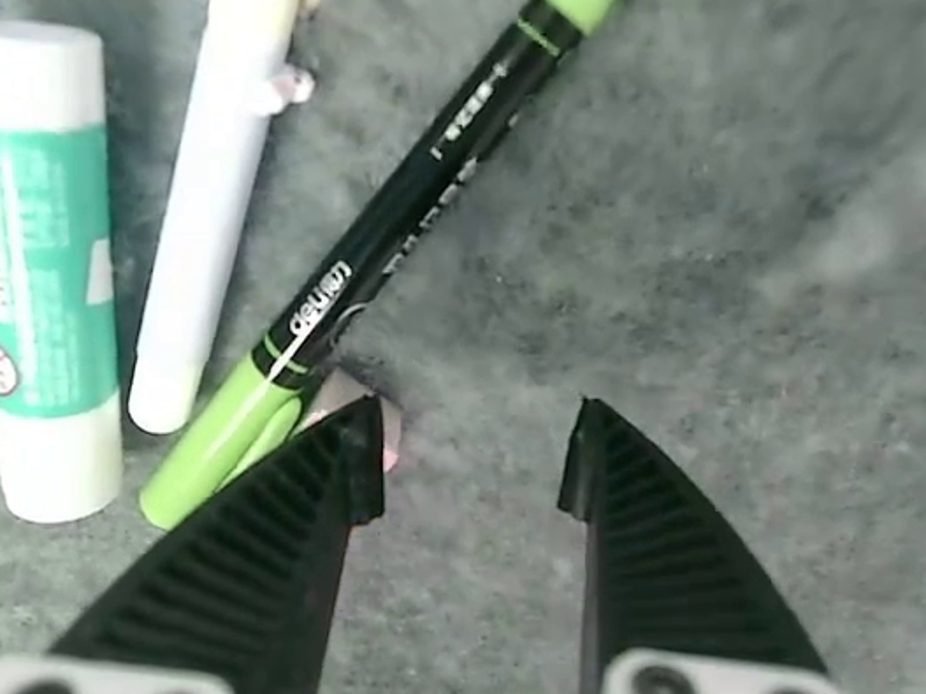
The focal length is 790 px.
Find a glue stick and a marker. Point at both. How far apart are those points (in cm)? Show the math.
Glue stick: at (36, 255), depth ≈ 12.5 cm
Marker: at (452, 143), depth ≈ 12.6 cm
Difference across the image ≈ 6.8 cm
Depth difference = 12.6 - 12.5 = 0.1 cm
Distance = √(difference across the image² + depth difference²) = √(6.8² + 0.1²) = 6.8 cm
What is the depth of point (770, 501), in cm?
15.8
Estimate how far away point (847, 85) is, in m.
0.13
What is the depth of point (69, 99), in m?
0.12
